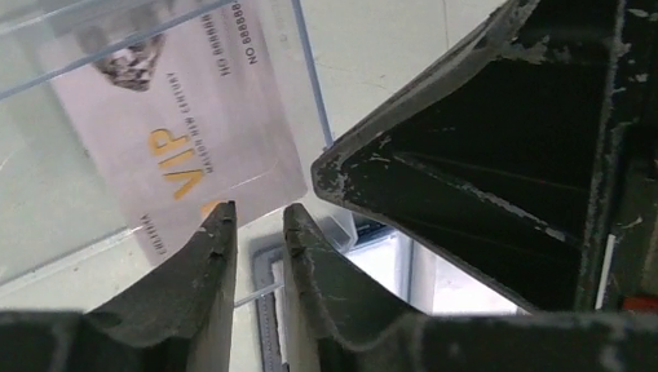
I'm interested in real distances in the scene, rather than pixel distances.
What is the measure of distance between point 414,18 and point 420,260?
0.121 meters

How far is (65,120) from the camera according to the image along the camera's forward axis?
184 mm

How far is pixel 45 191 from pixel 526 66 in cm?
16.6

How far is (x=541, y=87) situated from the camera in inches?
4.42

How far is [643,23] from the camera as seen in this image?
0.082 metres

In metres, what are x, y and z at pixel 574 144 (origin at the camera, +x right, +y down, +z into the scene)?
(0.048, -0.009, 0.116)

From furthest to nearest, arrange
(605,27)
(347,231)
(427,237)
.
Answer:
(347,231) → (427,237) → (605,27)

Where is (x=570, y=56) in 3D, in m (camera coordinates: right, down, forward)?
(0.041, -0.023, 0.099)

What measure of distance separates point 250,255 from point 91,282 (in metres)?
0.069

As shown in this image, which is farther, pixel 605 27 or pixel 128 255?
pixel 128 255

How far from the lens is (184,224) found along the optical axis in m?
0.191

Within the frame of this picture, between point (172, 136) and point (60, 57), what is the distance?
0.143 feet

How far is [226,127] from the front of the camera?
179 mm

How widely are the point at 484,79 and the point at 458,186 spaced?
0.099ft

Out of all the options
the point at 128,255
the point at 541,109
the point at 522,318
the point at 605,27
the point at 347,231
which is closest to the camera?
the point at 522,318

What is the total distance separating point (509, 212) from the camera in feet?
0.439

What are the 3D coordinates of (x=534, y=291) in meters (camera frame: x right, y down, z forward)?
(0.046, 0.023, 0.133)

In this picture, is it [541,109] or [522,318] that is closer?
[522,318]

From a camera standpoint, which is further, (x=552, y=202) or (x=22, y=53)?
(x=22, y=53)

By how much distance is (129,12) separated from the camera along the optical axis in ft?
0.554

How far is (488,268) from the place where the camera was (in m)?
0.140

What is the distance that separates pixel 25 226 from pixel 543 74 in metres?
0.180

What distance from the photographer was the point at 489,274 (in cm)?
13.9
